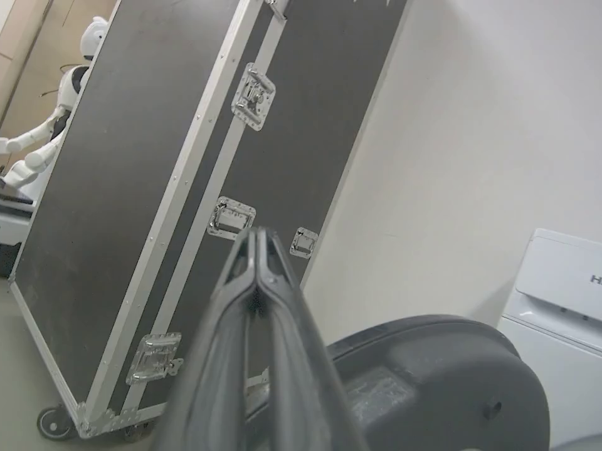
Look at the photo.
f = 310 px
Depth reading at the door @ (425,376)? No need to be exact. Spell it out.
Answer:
Eighteen centimetres.
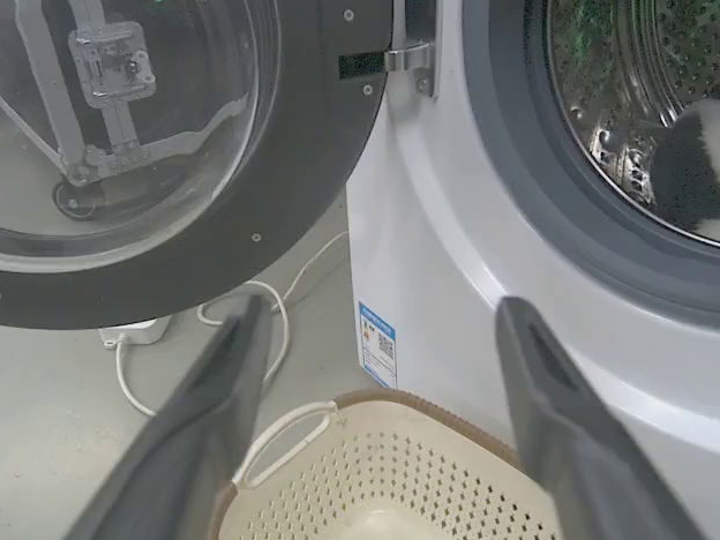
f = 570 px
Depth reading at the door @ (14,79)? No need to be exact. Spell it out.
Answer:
Thirty-five centimetres.
